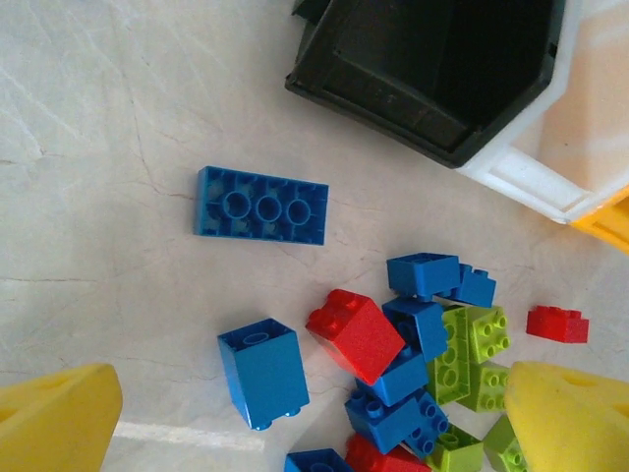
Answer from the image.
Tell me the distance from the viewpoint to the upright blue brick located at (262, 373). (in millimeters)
179

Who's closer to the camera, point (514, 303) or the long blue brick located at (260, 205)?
long blue brick located at (260, 205)

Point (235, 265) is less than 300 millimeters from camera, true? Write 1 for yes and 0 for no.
1

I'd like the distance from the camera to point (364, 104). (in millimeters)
197

